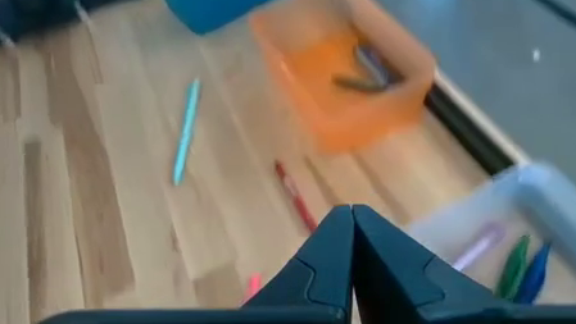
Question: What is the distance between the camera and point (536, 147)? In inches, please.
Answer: 53.8 inches

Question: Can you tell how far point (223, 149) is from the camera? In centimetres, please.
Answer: 43.6 centimetres

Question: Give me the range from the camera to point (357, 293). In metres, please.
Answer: 0.093 metres

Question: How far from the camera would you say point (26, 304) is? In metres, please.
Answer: 0.369 metres

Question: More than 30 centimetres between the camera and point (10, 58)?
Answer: yes

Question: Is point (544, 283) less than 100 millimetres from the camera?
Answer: no

